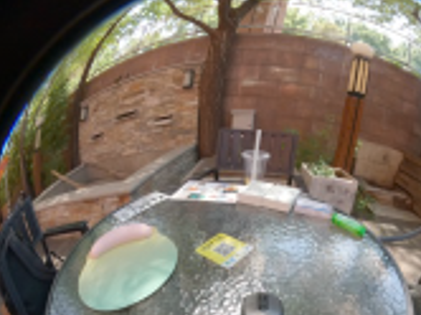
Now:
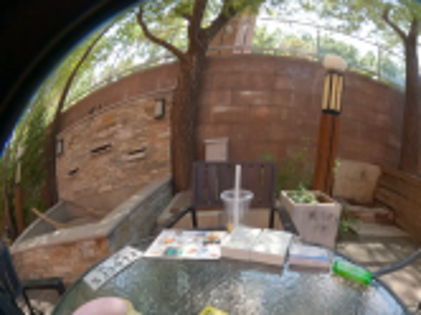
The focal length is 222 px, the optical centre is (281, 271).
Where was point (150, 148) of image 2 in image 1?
[177, 116]
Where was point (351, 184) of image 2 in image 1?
[372, 166]
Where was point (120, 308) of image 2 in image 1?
[146, 231]
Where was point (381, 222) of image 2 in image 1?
[399, 206]
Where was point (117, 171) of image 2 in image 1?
[143, 136]
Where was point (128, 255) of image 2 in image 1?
[155, 197]
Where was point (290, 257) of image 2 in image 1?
[296, 206]
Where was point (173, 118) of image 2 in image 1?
[201, 88]
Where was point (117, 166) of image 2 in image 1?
[143, 131]
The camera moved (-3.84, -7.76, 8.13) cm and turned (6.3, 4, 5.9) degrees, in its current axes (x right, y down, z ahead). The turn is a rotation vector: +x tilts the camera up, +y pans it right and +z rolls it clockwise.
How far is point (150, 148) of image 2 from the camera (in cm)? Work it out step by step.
In image 1: (177, 116)
Lens distortion: too large to triangulate
Depth by eye ~ 238.5 cm
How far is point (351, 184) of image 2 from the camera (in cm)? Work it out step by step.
In image 1: (372, 166)
Lens distortion: too large to triangulate
Depth by eye ~ 332.6 cm
